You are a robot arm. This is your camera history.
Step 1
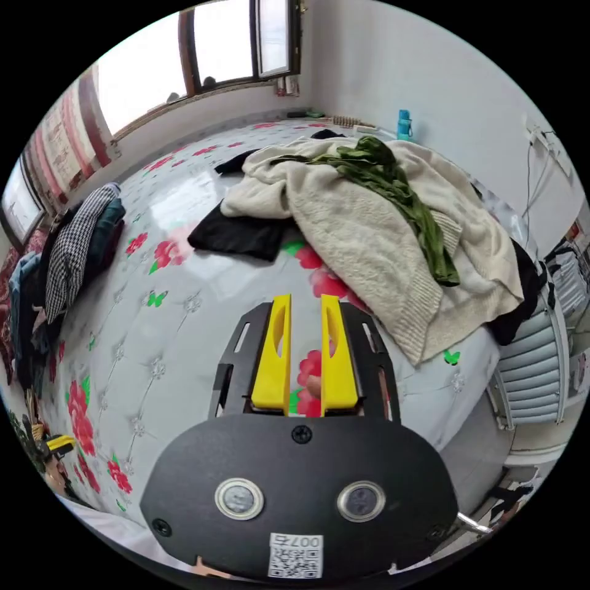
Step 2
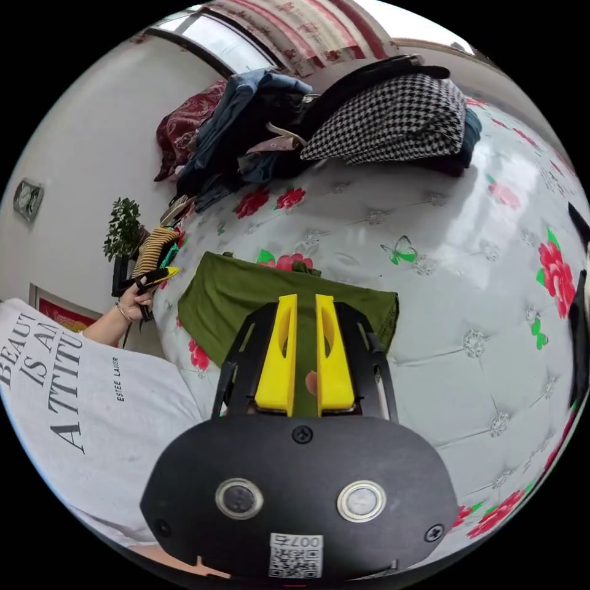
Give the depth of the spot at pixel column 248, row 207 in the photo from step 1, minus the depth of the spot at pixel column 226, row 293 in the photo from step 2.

-5.7 cm

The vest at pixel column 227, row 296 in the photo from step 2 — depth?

33.8 cm

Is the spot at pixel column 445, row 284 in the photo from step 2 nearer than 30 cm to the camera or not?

yes

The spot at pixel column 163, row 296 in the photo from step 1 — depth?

27.3 cm

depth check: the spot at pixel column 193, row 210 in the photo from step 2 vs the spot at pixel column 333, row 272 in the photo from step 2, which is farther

the spot at pixel column 193, row 210 in the photo from step 2

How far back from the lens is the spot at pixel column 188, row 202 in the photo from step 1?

40.8 cm

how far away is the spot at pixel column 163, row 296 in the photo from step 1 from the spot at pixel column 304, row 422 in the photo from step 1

34.0 cm

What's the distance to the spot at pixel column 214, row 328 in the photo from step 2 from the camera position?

34.5 cm

